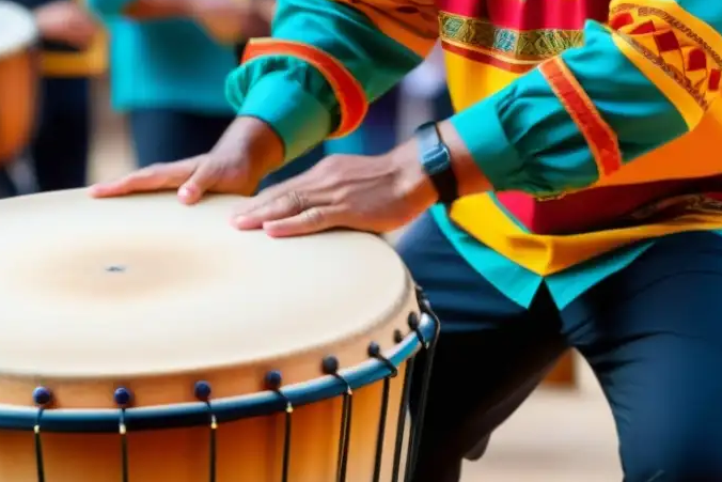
is the wristwatch closer than 3.7 m to the camera
1: Yes
2: No

1

What is the distance between the surface at <640, 345> and the metal drum rim seen at <112, 417>, measured point to point?
1: 0.19 m
2: 0.47 m
3: 0.12 m
4: 0.30 m

2

Check whether the metal drum rim lies at a greater depth than the surface at <503, 48>.
1: Yes
2: No

2

does the surface at <640, 345> sit closer to the lens than the surface at <71, 367> does
1: Yes
2: No

2

The surface at <159, 199> — depth?
1: 1.89 m
2: 1.00 m

1

How much is the distance from the surface at <159, 199> to the wristwatch seen at <437, 161>?
1: 0.13 m
2: 0.24 m

2

